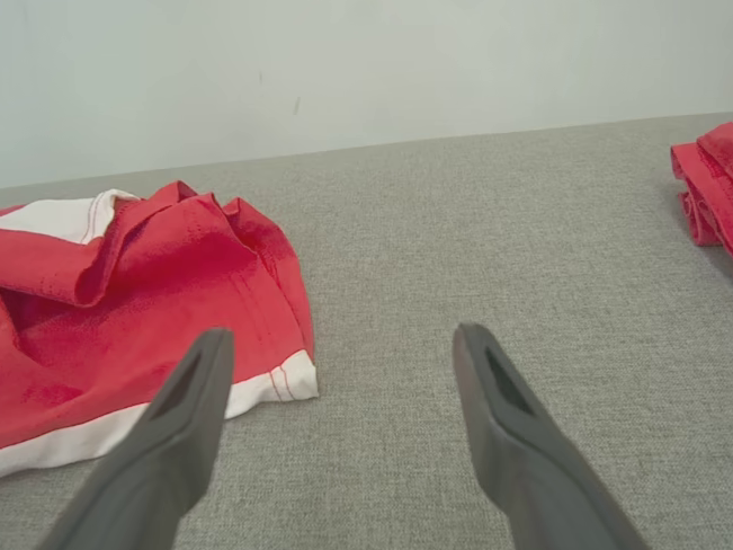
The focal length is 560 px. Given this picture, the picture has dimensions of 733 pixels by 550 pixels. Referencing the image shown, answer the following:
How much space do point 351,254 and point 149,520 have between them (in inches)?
9.17

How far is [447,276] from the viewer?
0.269 m

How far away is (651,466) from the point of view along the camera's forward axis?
6.96 inches

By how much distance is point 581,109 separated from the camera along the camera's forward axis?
0.618m

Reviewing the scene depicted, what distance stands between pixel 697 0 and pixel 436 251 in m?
0.474

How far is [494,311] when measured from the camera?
0.245 meters

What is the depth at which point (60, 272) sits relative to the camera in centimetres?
24.6

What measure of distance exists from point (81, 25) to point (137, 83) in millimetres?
77

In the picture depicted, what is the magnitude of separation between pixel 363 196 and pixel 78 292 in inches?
7.05

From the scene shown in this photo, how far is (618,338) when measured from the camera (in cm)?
22.4

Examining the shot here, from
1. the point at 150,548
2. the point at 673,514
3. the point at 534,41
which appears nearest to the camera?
the point at 150,548

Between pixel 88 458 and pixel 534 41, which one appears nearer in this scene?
pixel 88 458

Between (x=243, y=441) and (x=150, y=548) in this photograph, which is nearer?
(x=150, y=548)

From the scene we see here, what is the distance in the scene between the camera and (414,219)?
0.324 metres

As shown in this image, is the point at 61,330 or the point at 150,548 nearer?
the point at 150,548

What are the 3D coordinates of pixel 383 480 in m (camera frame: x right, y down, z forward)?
(0.006, 0.070, 0.184)

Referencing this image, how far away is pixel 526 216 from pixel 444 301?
90 mm

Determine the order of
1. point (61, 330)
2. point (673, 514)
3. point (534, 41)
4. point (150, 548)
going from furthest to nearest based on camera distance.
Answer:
1. point (534, 41)
2. point (61, 330)
3. point (673, 514)
4. point (150, 548)

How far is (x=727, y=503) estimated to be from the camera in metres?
0.165

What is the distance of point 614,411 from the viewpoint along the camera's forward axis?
0.195 m

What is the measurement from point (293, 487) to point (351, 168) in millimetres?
273

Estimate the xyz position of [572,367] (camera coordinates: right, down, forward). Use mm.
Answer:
(81, 36, 213)

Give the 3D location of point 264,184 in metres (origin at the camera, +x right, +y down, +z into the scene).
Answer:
(-0.074, -0.066, 0.409)
